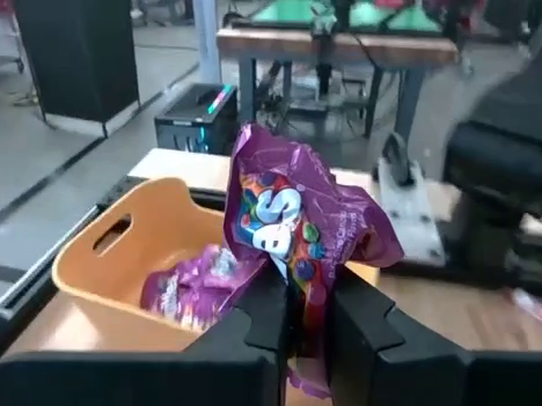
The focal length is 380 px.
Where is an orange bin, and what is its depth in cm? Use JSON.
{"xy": [154, 230], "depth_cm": 34.2}
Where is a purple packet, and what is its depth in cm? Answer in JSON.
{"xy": [306, 221], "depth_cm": 9.0}
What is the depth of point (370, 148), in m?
2.313
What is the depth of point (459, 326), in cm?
30.4
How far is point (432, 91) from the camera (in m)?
3.487
